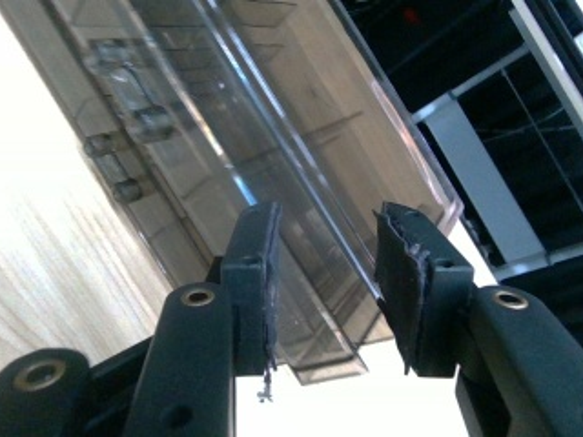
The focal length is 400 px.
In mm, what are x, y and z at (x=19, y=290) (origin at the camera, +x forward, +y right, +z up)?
(157, -109, -29)

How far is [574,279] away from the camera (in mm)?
1878

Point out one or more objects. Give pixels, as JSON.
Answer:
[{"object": "box", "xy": [204, 119]}]

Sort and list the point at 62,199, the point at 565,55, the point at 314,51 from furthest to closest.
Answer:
the point at 565,55 > the point at 314,51 > the point at 62,199

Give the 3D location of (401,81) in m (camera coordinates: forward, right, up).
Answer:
(1.680, 0.468, 0.584)

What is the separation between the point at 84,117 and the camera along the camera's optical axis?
0.188 meters

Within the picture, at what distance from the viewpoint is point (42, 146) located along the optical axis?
0.185 meters

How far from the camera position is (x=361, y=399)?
263 millimetres

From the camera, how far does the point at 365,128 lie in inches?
9.27

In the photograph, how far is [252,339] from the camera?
0.077 metres

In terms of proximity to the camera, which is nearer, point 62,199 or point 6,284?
point 6,284

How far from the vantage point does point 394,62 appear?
161.4cm

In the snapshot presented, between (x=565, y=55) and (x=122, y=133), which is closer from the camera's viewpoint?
(x=122, y=133)

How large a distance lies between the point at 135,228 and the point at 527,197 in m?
1.901

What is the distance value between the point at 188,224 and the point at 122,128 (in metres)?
0.056

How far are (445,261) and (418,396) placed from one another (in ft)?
0.899

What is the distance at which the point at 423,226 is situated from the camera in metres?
0.090

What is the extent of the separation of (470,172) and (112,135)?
1.695 m
